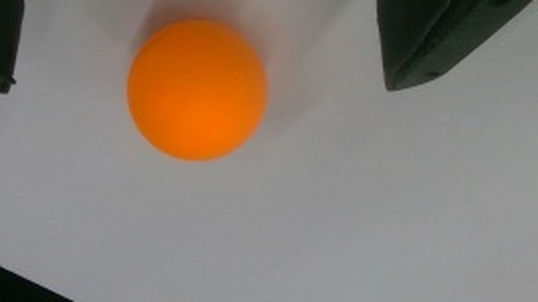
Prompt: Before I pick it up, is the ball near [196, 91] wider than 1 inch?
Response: yep

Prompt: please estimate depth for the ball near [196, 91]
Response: Its depth is about 4.3 inches.

